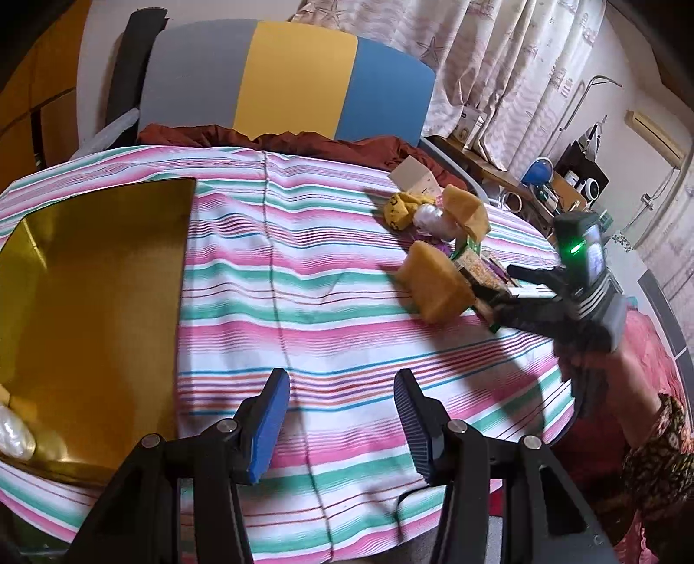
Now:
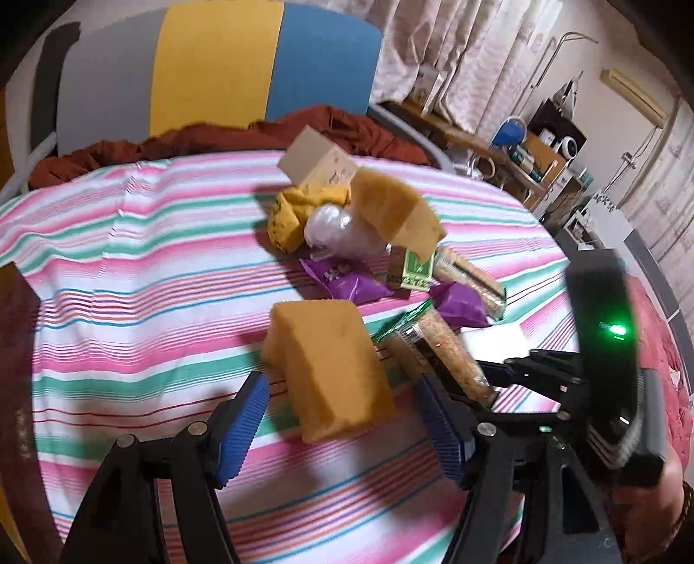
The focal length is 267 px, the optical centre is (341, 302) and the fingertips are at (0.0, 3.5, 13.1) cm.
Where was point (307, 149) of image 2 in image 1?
[411, 169]
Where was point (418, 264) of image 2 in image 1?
[474, 244]
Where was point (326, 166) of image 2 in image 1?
[423, 183]
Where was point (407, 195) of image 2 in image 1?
[475, 200]
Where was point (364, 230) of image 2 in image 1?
[447, 220]
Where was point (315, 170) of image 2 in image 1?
[417, 184]
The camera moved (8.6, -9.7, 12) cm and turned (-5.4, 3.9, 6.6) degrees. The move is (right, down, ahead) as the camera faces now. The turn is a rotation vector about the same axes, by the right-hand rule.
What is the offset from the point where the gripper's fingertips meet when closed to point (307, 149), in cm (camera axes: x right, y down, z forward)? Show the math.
Same point in image 1: (411, 169)
Lens distortion: too large to triangulate
Depth ~ 21.4 cm
Right of the camera ~ -3.1 cm
Down from the camera ~ -14.1 cm
Offset = (right, down, depth) - fingertips = (-3.1, -14.1, 21.4) - (0.0, 3.5, 13.1) = (-3.1, -17.6, 8.3) cm
Between the fingers? no
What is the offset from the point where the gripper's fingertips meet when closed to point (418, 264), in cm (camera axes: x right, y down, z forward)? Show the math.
Same point in image 1: (474, 244)
Lens distortion: too large to triangulate
Depth ~ 22.4 cm
Right of the camera ~ 6.7 cm
Down from the camera ~ -3.3 cm
Offset = (right, down, depth) - fingertips = (6.7, -3.3, 22.4) - (0.0, 3.5, 13.1) = (6.7, -6.8, 9.3) cm
Between the fingers? no
